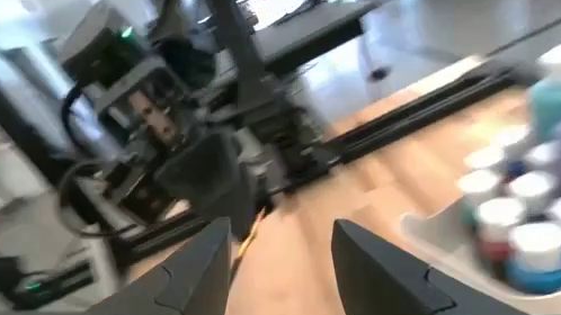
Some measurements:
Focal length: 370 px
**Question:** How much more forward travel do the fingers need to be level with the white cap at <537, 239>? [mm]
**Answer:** Close to 115 mm.

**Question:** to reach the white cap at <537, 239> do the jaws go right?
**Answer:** yes

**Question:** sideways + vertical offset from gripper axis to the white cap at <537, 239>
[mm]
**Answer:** It's 175 mm right and 55 mm down.

